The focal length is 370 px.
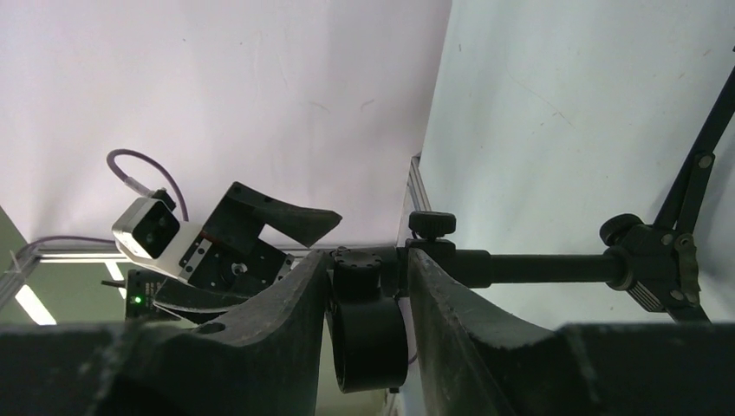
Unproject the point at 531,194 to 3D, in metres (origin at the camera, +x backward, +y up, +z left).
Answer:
(-0.351, 0.014, -0.152)

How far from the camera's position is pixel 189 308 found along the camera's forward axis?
300 millimetres

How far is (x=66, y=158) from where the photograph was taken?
0.78 meters

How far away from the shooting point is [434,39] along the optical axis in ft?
2.23

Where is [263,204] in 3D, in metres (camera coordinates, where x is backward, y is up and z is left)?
(-0.364, 0.005, 0.105)

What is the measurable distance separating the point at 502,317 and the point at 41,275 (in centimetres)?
126.3

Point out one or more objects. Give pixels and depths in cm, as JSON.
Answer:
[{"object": "clip", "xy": [371, 342], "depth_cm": 11.1}]

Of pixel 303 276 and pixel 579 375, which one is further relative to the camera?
pixel 303 276

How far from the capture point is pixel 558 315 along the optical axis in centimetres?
30.8

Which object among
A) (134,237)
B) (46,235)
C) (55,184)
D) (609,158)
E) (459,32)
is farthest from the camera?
(46,235)

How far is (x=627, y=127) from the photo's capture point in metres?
0.24

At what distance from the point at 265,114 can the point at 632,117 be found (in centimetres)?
65.5

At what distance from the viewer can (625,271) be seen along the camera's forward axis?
0.604 feet

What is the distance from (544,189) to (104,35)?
738mm

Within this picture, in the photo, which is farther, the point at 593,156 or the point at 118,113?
the point at 118,113

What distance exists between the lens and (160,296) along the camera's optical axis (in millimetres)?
299

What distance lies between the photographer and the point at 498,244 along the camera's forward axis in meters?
0.42

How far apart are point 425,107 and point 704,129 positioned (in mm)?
622
